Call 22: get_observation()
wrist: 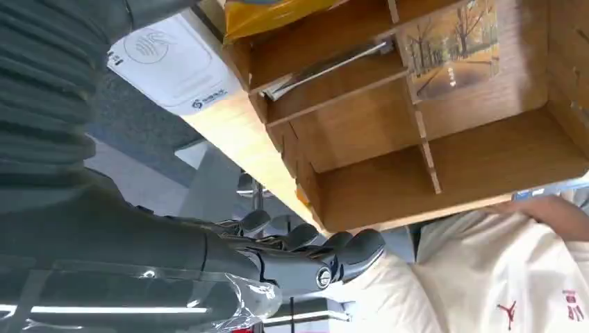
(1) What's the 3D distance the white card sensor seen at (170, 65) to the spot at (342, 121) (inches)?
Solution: approximately 5.9 inches
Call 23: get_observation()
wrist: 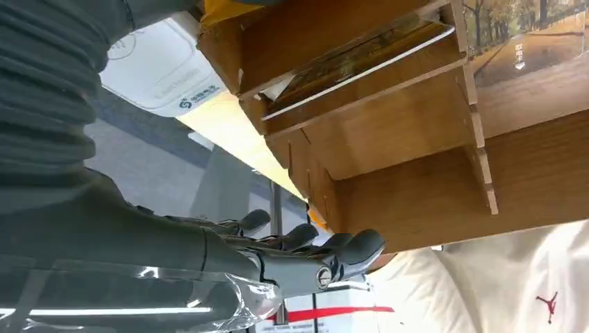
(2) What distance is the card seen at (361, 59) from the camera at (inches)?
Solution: approximately 5.8 inches
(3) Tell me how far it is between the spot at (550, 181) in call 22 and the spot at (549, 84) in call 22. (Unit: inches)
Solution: approximately 2.9 inches
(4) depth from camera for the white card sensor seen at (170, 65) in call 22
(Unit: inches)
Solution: approximately 9.6 inches
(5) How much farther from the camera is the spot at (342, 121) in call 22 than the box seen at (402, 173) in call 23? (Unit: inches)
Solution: 1.5 inches
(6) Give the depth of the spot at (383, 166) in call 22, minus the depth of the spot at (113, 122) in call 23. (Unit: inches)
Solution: -49.2 inches
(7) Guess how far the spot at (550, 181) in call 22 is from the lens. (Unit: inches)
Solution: approximately 8.3 inches
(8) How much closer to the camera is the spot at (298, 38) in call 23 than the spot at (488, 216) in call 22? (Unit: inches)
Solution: 22.6 inches
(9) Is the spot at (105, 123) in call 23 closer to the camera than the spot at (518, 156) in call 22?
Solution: no
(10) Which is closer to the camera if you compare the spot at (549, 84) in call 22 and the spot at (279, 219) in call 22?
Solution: the spot at (549, 84) in call 22
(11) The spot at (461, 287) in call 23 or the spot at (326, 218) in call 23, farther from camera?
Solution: the spot at (461, 287) in call 23
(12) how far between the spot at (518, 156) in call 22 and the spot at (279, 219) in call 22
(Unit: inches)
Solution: approximately 88.1 inches
